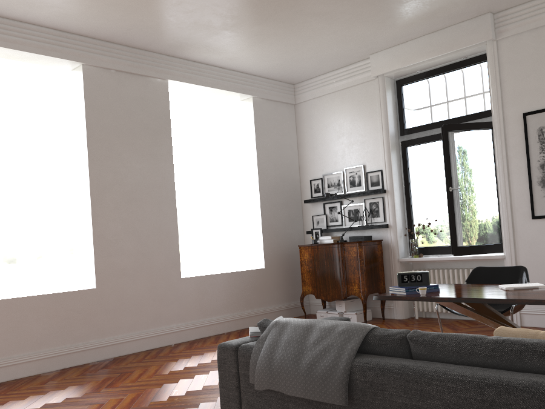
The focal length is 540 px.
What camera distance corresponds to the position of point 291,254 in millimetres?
9057

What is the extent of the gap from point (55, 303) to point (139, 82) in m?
3.10

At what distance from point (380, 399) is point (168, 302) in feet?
16.4

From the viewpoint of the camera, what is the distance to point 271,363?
10.2 feet

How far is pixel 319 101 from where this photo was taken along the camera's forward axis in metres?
9.09

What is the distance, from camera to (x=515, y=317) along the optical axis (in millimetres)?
6811

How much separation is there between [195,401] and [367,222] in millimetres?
4691

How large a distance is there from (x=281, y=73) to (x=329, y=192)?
210cm

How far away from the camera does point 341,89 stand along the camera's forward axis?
875 centimetres

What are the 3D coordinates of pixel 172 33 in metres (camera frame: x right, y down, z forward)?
(-1.26, -2.15, 6.84)

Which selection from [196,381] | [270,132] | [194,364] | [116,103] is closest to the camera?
[196,381]

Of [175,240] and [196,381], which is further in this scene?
[175,240]

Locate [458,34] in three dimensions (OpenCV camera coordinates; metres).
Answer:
(2.45, -2.24, 7.26)

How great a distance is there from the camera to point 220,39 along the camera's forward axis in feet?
23.5

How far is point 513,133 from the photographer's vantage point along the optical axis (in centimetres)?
689

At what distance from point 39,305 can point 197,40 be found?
152 inches

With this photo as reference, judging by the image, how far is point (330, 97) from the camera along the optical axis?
8928mm

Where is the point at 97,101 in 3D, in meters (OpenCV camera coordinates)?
(-2.20, -1.30, 6.78)

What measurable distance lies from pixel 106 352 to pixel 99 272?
0.99 metres

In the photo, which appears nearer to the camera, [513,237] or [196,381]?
[196,381]

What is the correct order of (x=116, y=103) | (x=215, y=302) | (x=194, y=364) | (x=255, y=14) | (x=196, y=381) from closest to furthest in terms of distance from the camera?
(x=196, y=381)
(x=194, y=364)
(x=255, y=14)
(x=116, y=103)
(x=215, y=302)

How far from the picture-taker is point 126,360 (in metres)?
6.33
